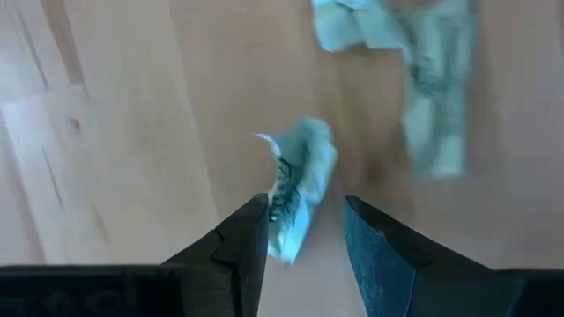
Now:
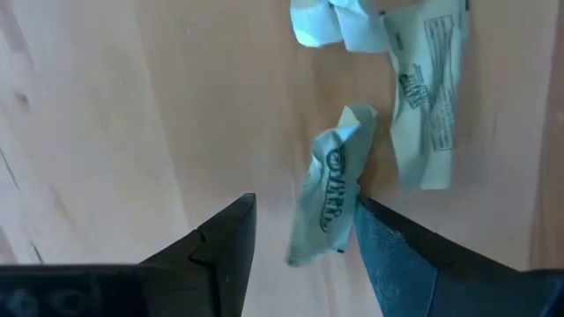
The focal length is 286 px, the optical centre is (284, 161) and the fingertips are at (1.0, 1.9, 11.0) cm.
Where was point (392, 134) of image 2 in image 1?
[405, 122]
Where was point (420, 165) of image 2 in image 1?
[431, 151]
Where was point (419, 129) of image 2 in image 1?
[431, 116]
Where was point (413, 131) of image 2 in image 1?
[425, 119]
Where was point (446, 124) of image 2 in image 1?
[455, 111]
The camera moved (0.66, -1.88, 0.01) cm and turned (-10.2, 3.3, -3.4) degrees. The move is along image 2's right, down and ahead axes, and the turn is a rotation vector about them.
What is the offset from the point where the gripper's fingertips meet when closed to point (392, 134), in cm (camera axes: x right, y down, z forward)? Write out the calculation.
Same point in image 1: (405, 122)
Lens distortion: small
Corrected for the turn = (405, 122) rotated by (10.2, -3.3, 3.4) degrees = (394, 77)
Disparity in y = 77 - 134 = -57 px
Pixels from centre = 77 - 161 = -84 px
Depth = (focal length * move down - pixels from centre * move ahead) / disparity = (286 * (-1.88) - (-84) * 0.01) / (-57) = (-537.68 - (-0.84)) / (-57) = -536.84 / (-57) = 9.4 cm
Right of the camera = (x - centre x) * depth / focal length = (392 - 284) * 9.4 / 286 = 3.5 cm
Down from the camera = (y - centre y) * depth / focal length = (134 - 161) * 9.4 / 286 = -0.9 cm
Offset = (right, down, depth) - fingertips = (3.5, -0.9, 9.4) - (1.0, 1.9, 11.0) = (2.5, -2.8, -1.6) cm
Is that point where the fingertips would close? no
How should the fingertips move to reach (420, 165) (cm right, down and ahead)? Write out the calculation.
Same point in image 1: (431, 151)
Lens distortion: small
Corrected for the turn = (431, 151) rotated by (10.2, -3.3, 3.4) degrees = (415, 108)
Disparity in y = 108 - 165 = -57 px
Pixels from centre = 108 - 161 = -53 px
Depth = (focal length * move down - pixels from centre * move ahead) / disparity = (286 * (-1.88) - (-53) * 0.01) / (-57) = (-537.68 - (-0.53)) / (-57) = -537.15 / (-57) = 9.4 cm
Right of the camera = (x - centre x) * depth / focal length = (420 - 284) * 9.4 / 286 = 4.5 cm
Down from the camera = (y - centre y) * depth / focal length = (165 - 161) * 9.4 / 286 = 0.1 cm
Offset = (right, down, depth) - fingertips = (4.5, 0.1, 9.4) - (1.0, 1.9, 11.0) = (3.5, -1.8, -1.6) cm
Is that point where the fingertips would close? no
